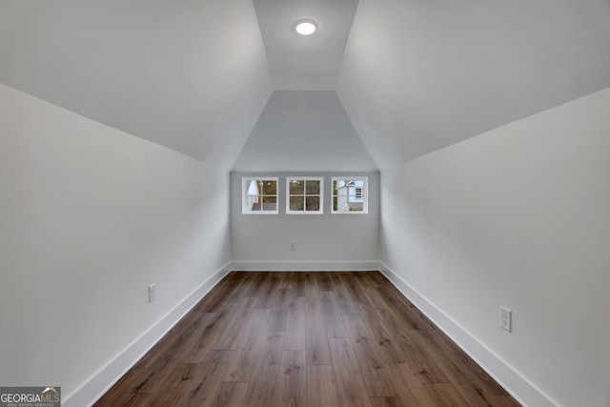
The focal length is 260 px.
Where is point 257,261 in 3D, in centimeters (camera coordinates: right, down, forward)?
(-78, 96, 436)

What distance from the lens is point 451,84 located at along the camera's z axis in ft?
5.71

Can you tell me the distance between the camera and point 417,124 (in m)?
2.40

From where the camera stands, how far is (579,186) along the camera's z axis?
1.23 metres

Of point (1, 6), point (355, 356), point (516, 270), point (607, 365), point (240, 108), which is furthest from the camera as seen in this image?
point (240, 108)

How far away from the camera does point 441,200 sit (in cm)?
243

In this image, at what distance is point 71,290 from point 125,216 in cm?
55

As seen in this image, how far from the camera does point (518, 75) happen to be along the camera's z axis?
134 cm

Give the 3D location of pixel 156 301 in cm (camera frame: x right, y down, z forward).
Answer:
(-123, 81, 219)

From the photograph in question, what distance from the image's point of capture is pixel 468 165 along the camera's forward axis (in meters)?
2.04

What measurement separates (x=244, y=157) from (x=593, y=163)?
3689mm

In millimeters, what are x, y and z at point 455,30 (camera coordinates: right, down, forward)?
(825, -953, 1450)

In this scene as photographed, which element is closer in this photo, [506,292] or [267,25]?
[506,292]

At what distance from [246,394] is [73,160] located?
64.6 inches

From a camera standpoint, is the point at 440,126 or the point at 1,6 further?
the point at 440,126

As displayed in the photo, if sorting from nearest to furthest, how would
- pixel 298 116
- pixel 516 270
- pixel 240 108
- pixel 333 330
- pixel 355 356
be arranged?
pixel 516 270, pixel 355 356, pixel 333 330, pixel 240 108, pixel 298 116

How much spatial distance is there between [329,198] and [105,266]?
3279 millimetres

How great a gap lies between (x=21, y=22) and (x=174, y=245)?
1.85 meters

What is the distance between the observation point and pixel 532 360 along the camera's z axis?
1477 millimetres

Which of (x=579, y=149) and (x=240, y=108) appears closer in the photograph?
(x=579, y=149)

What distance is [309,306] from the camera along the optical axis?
2918mm

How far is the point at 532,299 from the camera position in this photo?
148cm

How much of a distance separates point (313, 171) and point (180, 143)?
7.70 ft
